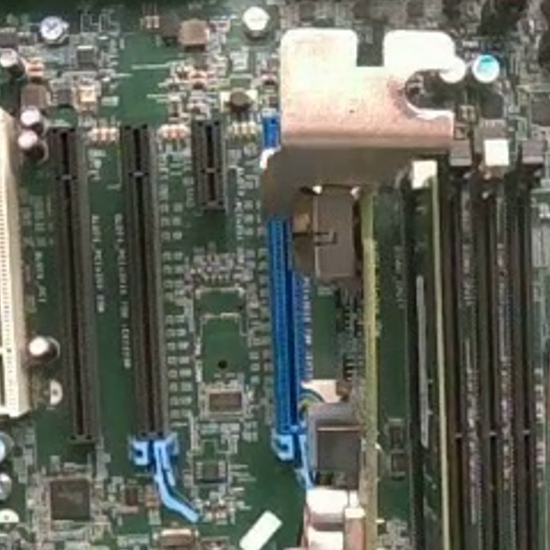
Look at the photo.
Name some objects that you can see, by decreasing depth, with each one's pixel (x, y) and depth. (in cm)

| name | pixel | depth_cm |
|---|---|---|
| blue PCIe slot | [288, 291] | 26.3 |
| black PCIe slot | [139, 176] | 25.9 |
| black PCIe slot | [208, 150] | 25.7 |
| black PCIe slot | [65, 146] | 25.6 |

